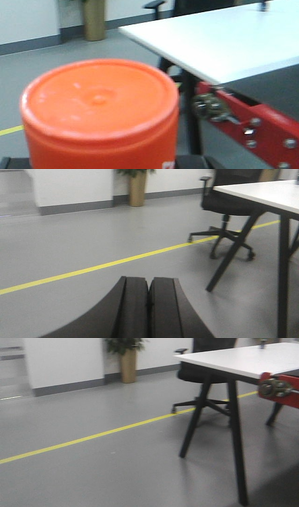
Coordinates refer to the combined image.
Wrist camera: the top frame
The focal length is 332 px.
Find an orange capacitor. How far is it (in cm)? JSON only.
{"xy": [101, 140], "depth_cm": 7.5}
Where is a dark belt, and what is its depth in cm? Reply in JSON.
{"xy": [284, 89], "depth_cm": 78.7}
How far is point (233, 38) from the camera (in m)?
1.16
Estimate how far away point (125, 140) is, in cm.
7.6
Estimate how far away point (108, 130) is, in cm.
7.7
